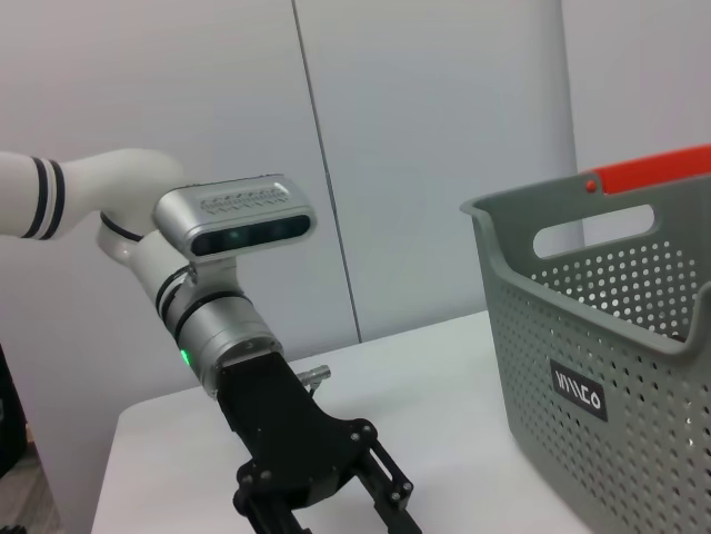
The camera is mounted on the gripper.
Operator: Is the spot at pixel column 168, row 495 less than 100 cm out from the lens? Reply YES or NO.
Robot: YES.
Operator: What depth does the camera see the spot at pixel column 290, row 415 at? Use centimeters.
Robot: 41.2 cm.
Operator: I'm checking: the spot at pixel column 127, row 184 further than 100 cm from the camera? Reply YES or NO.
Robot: NO.
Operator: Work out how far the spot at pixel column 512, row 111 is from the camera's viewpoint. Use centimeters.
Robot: 83.6 cm.
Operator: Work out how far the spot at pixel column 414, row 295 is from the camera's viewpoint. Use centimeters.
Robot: 86.4 cm.
